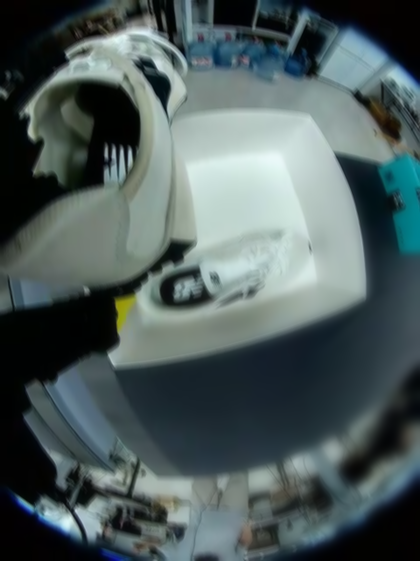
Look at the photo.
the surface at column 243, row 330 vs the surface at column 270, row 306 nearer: the surface at column 243, row 330
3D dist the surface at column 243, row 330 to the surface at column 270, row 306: 3.7 inches
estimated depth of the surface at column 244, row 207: 12.8 inches
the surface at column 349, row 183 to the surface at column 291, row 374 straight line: 19.8 inches
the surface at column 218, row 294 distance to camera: 10.7 inches
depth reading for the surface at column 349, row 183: 12.7 inches
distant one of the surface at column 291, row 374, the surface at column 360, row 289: the surface at column 291, row 374
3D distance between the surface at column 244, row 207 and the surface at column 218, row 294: 6.9 inches
